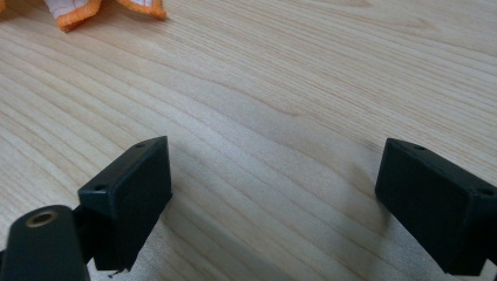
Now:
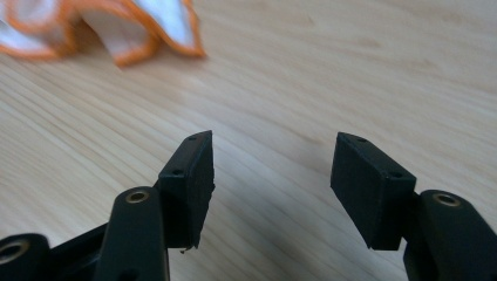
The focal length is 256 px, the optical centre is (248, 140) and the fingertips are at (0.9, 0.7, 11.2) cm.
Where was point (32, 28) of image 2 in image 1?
out of view
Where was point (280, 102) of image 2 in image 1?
[251, 69]
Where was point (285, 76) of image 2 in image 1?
[258, 39]
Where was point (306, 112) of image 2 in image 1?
[281, 80]
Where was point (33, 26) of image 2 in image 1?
out of view
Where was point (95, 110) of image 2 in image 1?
[32, 80]
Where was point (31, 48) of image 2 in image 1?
out of view
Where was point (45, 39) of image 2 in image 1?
out of view
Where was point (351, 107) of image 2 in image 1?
[333, 74]
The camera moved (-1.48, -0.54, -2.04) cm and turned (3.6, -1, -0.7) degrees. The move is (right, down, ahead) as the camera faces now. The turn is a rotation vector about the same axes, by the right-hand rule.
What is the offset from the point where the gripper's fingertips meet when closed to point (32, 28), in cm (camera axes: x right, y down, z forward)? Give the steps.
Same point in image 1: out of view, so can't triangulate
Depth ≈ 15.4 cm
Right of the camera = (x - centre x) × depth / focal length = (32 - 248) × 15.4 / 256 = -13.0 cm
Down from the camera = (y - centre y) × depth / focal length = (28 - 140) × 15.4 / 256 = -6.7 cm
Offset = (right, down, depth) - fingertips = (-13.0, -6.7, 15.4) - (0.9, 0.7, 11.2) = (-13.9, -7.4, 4.2) cm
Would closing now pinch that exact spot? no
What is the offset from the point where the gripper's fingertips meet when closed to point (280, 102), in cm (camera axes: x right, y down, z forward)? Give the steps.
Same point in image 1: (251, 69)
Lens distortion: small
With the camera's turn undone = (251, 69) rotated by (-3.6, 1, 0.7) degrees = (256, 86)
Shift in x = 256 - 280 = -24 px
Pixels from centre = 256 - 248 = 8 px
Depth = (focal length × move right - pixels from centre × move ahead) / shift = (256 × (-1.48) - 8 × (-2.04)) / (-24) = (-378.88 - (-16.32)) / (-24) = -362.56 / (-24) = 15.1 cm
Right of the camera = (x - centre x) × depth / focal length = (280 - 248) × 15.1 / 256 = 1.9 cm
Down from the camera = (y - centre y) × depth / focal length = (102 - 140) × 15.1 / 256 = -2.2 cm
Offset = (right, down, depth) - fingertips = (1.9, -2.2, 15.1) - (0.9, 0.7, 11.2) = (1.0, -2.9, 3.9) cm
Would closing now pinch that exact spot? no
